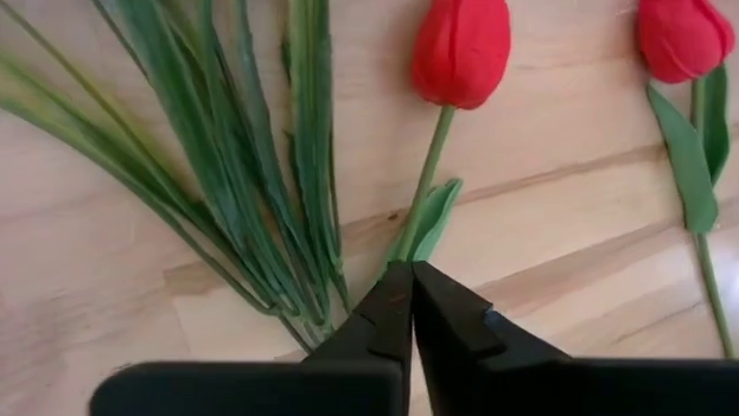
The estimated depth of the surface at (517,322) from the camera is 20.9 cm.
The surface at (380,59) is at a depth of 14.5 cm.
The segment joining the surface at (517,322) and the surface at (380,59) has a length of 15.6 cm.
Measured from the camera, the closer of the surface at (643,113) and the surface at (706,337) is the surface at (643,113).
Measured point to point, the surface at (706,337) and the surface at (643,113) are 20.5 cm apart.
